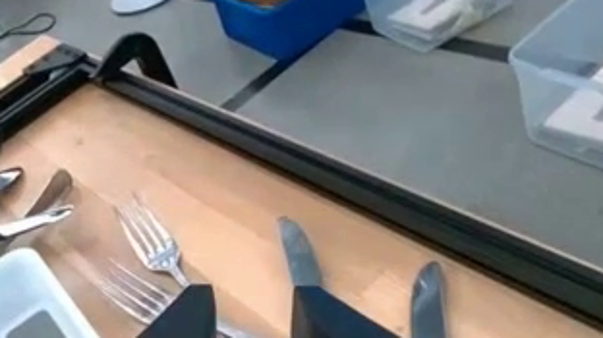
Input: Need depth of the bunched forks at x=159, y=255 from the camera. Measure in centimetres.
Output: I'd say 44.6 cm.
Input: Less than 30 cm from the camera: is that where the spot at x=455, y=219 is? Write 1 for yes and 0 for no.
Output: 0
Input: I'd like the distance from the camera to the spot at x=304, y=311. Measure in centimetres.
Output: Looks like 9.8 cm.
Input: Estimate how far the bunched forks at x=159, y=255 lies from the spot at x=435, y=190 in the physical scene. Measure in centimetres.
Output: About 129.6 cm, straight-line.
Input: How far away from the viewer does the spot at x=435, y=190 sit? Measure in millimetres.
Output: 1668 mm, roughly.
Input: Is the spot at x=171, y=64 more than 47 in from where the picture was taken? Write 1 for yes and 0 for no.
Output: 1
